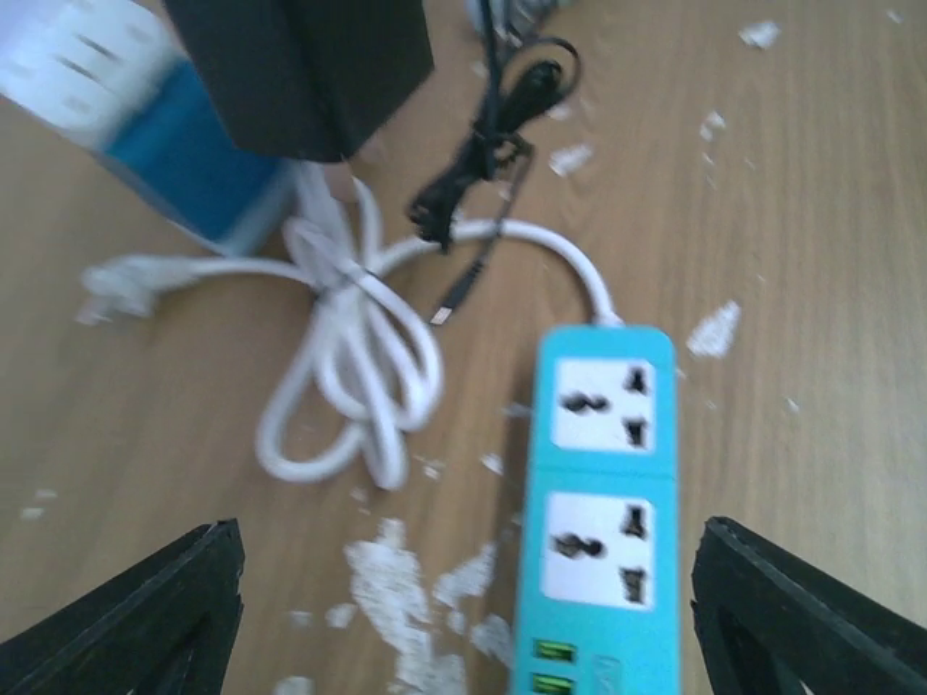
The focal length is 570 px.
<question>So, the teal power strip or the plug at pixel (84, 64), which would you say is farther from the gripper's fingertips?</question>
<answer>the plug</answer>
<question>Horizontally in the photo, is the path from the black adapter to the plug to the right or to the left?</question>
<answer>left</answer>
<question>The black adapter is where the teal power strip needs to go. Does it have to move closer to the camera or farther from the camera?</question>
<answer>closer</answer>
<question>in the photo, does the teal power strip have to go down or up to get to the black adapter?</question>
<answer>up</answer>
